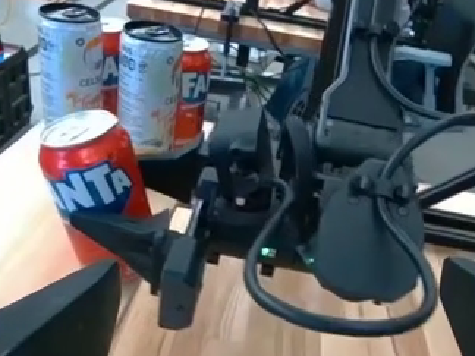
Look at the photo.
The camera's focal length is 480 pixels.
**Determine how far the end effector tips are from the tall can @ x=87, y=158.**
I estimate 23.5 cm.

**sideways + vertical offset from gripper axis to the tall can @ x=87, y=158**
Move the gripper 11.2 cm to the left and 2.6 cm down.

